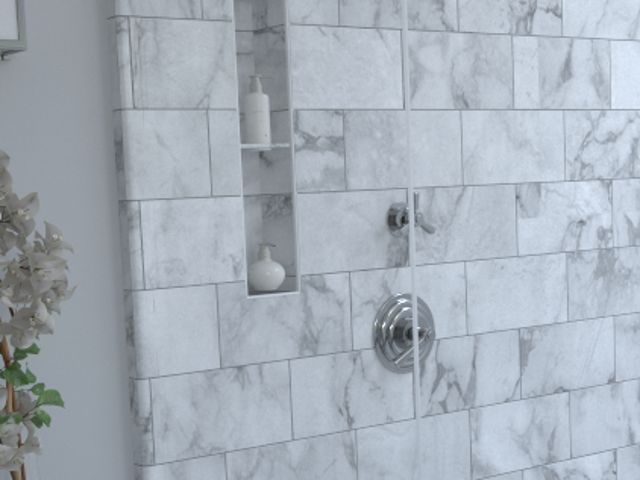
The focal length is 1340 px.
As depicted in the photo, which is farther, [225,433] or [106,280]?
[225,433]

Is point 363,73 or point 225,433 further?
point 363,73

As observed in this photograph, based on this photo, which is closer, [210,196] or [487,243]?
[487,243]

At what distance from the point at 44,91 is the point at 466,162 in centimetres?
290

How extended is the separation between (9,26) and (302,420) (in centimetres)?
269

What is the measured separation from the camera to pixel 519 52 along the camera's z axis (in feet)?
17.4

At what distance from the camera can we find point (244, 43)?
18.5 feet

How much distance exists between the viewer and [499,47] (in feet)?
17.4

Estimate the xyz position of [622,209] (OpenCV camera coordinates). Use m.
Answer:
(1.12, -0.11, 5.02)

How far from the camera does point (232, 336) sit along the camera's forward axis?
4980 millimetres

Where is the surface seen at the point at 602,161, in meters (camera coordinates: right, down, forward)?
(1.06, -0.29, 5.10)

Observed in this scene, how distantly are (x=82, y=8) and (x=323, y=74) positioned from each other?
2.98 metres

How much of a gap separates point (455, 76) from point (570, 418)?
4.73 ft

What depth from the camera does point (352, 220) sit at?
5021 mm

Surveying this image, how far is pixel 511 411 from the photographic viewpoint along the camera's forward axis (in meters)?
4.58

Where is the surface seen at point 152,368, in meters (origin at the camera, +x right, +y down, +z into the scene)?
(-0.31, 0.24, 2.44)

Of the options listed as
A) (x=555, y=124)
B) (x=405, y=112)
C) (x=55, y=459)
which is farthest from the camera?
(x=405, y=112)

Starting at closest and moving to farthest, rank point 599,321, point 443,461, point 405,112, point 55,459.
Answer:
point 55,459
point 443,461
point 599,321
point 405,112

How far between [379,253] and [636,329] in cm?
96

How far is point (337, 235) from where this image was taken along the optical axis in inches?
197

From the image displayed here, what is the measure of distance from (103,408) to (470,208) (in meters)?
2.75

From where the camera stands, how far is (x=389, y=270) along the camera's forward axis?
4.89 meters

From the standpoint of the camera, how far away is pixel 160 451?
245cm
